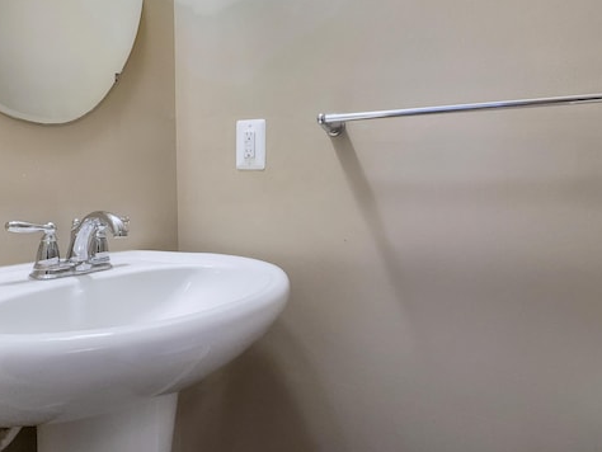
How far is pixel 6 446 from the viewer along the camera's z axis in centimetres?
63

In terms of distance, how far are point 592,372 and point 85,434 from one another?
2.67 ft

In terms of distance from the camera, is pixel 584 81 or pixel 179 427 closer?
pixel 584 81

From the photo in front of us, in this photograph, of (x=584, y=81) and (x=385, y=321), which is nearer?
(x=584, y=81)

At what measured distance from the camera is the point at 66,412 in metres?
0.36

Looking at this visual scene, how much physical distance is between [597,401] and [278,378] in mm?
594

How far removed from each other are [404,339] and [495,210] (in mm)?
299

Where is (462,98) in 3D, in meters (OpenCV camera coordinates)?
(0.29, -0.23, 0.71)

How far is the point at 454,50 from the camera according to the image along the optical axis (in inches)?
28.0

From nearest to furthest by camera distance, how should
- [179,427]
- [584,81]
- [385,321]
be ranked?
[584,81] → [385,321] → [179,427]

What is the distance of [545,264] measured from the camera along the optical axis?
2.18 feet

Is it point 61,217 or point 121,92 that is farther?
point 121,92

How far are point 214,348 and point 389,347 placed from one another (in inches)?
17.9

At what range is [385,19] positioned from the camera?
761mm

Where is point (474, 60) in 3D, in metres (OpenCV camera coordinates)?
(0.31, -0.30, 0.70)

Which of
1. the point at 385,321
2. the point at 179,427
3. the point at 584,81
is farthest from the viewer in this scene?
the point at 179,427

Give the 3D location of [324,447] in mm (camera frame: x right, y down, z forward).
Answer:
(51, 483, 833)

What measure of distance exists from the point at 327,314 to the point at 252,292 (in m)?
0.35

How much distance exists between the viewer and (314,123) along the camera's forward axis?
0.83 meters

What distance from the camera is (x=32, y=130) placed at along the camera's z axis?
2.29 ft

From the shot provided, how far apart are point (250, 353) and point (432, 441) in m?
0.42

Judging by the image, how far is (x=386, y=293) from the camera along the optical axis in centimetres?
77

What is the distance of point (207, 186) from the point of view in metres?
0.96
